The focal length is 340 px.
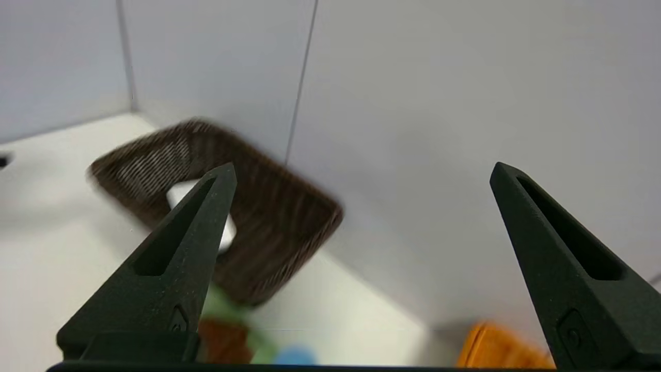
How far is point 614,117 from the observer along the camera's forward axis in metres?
0.265

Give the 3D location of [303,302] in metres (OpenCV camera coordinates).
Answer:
(-0.042, 0.155, 0.464)

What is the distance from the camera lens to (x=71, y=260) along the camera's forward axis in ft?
1.383

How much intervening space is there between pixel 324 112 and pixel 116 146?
43.2cm

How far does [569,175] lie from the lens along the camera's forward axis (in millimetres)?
299

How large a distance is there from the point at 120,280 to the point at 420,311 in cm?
46.6

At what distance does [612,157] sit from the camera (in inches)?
10.84

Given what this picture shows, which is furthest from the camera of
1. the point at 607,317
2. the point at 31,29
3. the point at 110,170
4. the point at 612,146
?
the point at 31,29

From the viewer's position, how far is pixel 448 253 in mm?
411

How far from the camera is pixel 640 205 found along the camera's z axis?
278 millimetres

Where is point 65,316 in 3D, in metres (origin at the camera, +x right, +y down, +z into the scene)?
(-0.299, 0.140, 0.370)

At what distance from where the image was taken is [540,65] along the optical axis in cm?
27.8

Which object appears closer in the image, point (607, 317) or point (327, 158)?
point (607, 317)

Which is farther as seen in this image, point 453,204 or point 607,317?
point 453,204

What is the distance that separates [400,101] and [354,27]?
0.092 m

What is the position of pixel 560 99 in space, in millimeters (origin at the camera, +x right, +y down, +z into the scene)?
(191, -76, 281)

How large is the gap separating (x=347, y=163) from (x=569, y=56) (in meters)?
0.256

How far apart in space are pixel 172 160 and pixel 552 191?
0.503 metres

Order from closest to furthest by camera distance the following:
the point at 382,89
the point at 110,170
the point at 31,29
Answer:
the point at 382,89, the point at 110,170, the point at 31,29

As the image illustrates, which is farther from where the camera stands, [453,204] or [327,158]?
[327,158]

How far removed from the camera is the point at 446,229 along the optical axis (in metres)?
0.398

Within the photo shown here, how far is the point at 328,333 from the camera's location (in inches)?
17.25

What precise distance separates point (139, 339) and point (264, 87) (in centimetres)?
44.8
